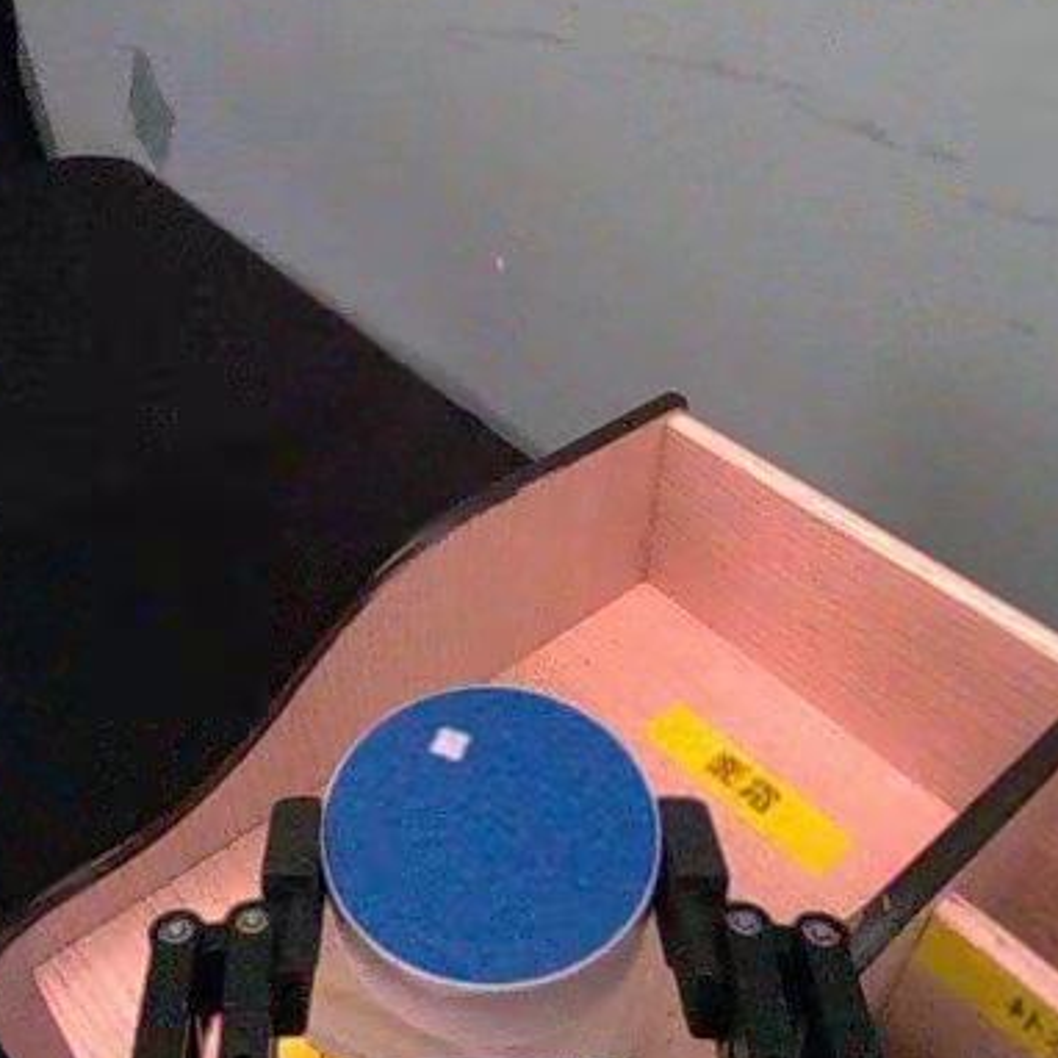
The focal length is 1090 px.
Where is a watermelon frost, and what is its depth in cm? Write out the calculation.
Pixel: (488, 837)
Endpoints: (436, 1035), (532, 690)
Apparent span = sqrt((532 - 436)^2 + (1035 - 690)^2) = 358 px
True span ≈ 4.8 cm
Depth = focal length * true span / apparent span = 1090 * 4.8 / 358 = 14.6 cm
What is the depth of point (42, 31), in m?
0.774
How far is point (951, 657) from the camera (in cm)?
21.6
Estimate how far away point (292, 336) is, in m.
0.549
